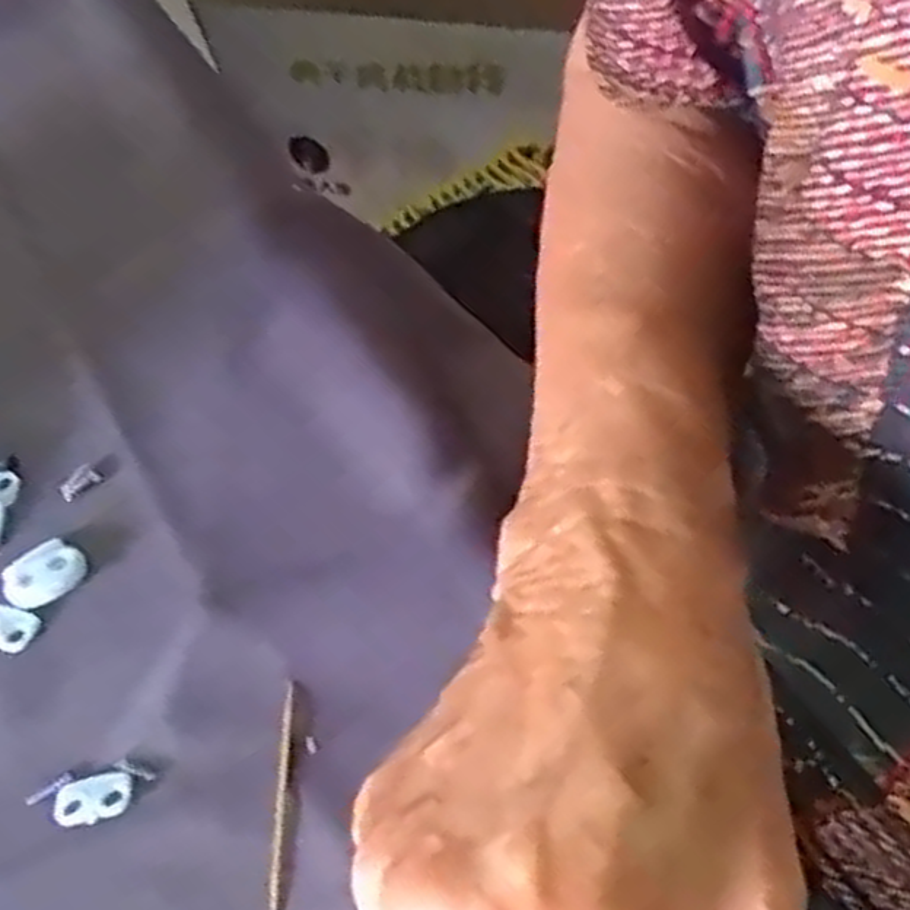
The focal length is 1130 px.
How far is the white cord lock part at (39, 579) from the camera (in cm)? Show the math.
Endpoints: (4, 598), (82, 551)
Actual span ≈ 2.6 cm
Span in pixels = √((82 - 4)² + (598 - 551)²) = 91 px
Depth = focal length × actual span / span in pixels = 1130 × 2.6 / 91 = 32.3 cm
